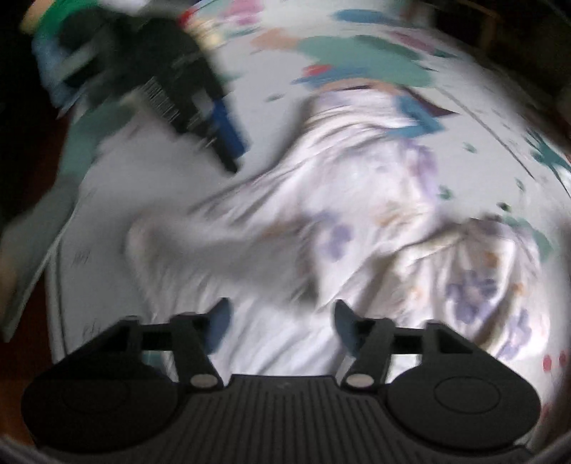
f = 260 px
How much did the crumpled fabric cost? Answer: Can't tell from the photo
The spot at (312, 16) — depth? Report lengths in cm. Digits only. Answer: 65.3
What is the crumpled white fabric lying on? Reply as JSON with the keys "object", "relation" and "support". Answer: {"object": "crumpled white fabric", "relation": "on", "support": "surface with a colourful pattern"}
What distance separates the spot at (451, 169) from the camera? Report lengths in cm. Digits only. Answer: 32.8
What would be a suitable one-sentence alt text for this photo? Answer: A blurry wrist-camera view of black gripper fingers over crumpled white fabric with purple flowers, with another dark gripper at the upper left.
